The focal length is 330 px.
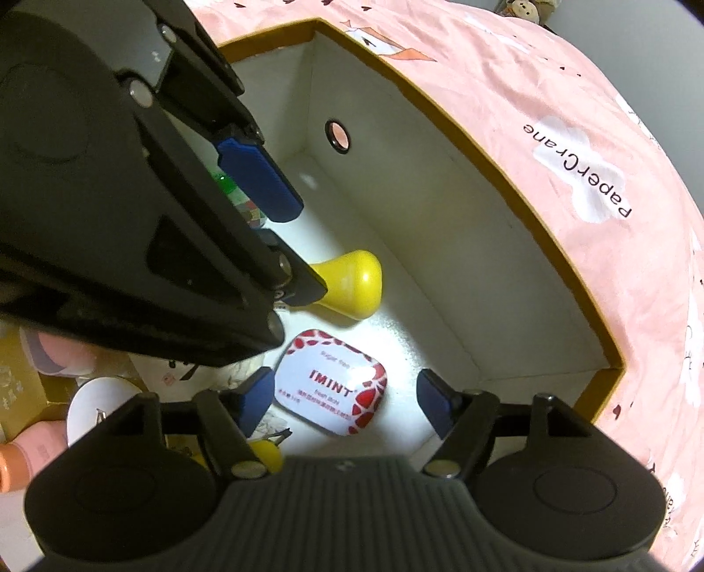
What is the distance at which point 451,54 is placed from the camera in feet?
1.074

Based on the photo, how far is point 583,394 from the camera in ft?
0.342

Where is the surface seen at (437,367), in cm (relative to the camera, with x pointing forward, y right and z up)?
(19.7, 5.6, -4.4)

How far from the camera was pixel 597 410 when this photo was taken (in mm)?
90

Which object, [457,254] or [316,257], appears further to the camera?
[316,257]

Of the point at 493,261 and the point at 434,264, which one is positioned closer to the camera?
the point at 493,261

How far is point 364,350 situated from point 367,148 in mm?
115

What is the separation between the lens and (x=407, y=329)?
20.0cm

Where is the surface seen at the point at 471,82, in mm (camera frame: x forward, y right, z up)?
(322, 153, 264)

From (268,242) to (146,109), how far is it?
52 millimetres

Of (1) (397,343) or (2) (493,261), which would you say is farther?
(1) (397,343)

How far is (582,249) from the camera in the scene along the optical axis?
10.83 inches

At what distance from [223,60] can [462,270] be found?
14.6 cm

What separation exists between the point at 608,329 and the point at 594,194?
0.302 m

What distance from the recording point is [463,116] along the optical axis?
0.284 metres

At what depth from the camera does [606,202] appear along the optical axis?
0.281 meters

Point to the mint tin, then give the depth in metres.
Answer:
[335,387], 0.174 metres

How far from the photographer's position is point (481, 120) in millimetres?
300
